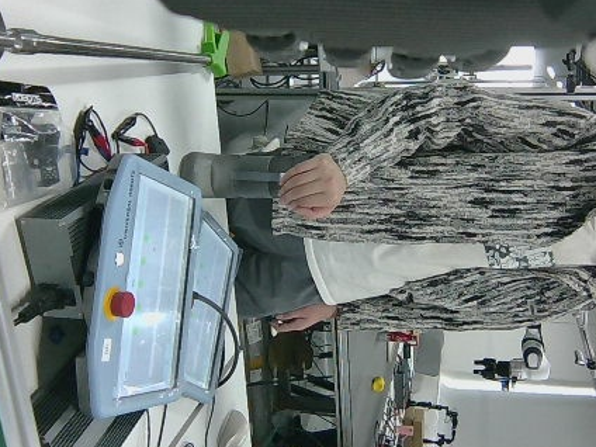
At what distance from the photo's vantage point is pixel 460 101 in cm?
106.2

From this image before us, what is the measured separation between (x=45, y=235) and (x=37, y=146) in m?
0.100

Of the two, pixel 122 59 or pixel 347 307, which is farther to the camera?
pixel 347 307

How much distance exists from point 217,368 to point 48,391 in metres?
0.371

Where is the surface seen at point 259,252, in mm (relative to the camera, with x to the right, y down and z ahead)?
(-75, 57, 1296)

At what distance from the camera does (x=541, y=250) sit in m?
1.062

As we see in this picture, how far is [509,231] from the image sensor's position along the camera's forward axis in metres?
1.058

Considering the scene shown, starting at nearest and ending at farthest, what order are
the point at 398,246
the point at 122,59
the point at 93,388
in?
the point at 93,388
the point at 122,59
the point at 398,246

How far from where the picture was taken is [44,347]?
775mm

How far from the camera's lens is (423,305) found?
119.1 centimetres

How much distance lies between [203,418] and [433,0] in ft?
3.771

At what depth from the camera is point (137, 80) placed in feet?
3.153

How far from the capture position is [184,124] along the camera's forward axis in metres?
1.089

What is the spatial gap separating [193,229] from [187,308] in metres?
0.110

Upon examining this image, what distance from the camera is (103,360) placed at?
75.5 centimetres

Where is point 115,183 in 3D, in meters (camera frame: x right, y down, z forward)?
(-0.210, -0.047, 0.772)

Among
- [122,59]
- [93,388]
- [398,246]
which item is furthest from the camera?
[398,246]

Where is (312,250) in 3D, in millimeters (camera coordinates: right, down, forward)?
(28, 51, 1220)

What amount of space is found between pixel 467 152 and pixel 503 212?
119 millimetres

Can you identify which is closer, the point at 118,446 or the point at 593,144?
the point at 118,446

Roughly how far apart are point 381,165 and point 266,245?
32.4 cm

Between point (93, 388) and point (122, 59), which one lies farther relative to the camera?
point (122, 59)

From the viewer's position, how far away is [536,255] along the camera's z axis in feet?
3.494
